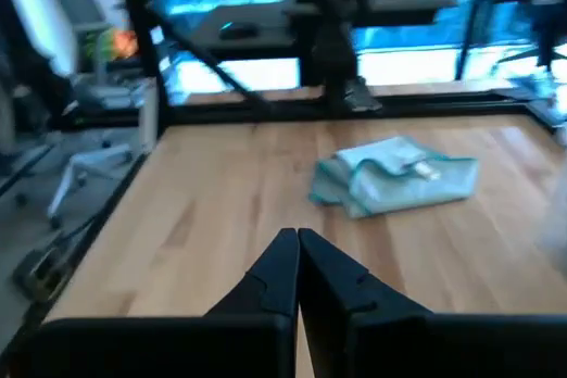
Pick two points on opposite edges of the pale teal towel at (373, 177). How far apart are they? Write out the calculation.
True size: about 26.4 cm
Edges: (311, 189), (475, 159)
Size in pixels = sqrt((475 - 311)^2 + (189 - 159)^2) = 167 px
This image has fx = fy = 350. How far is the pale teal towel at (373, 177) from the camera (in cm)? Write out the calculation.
Distance = focal length * true size / size in pixels = 350 * 26.4 / 167 = 55.3 cm
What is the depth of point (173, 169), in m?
0.627
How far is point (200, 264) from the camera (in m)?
0.445
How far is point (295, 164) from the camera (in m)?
0.609
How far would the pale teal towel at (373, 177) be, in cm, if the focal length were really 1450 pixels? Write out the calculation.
Distance = focal length * true size / size in pixels = 1450 * 26.4 / 167 = 229.2 cm
